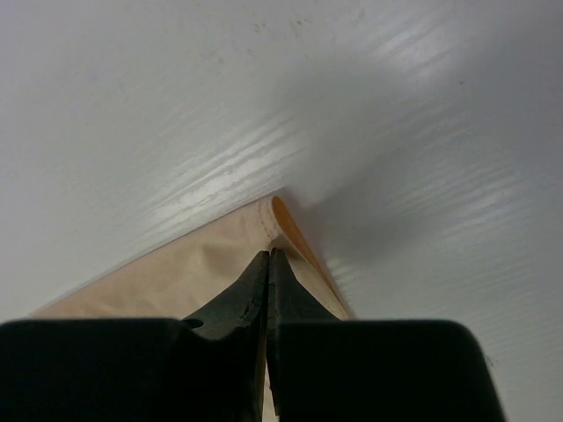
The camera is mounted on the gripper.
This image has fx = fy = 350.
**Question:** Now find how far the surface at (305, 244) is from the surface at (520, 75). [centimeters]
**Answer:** Roughly 10.7 centimeters

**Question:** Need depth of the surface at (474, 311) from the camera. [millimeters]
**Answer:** Roughly 158 millimeters

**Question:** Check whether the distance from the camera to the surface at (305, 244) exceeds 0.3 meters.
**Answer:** No

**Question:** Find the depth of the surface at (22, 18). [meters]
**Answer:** Roughly 0.158 meters

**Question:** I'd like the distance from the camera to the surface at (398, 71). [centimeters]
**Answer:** Roughly 13.4 centimeters

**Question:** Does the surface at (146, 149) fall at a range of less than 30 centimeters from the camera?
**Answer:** Yes

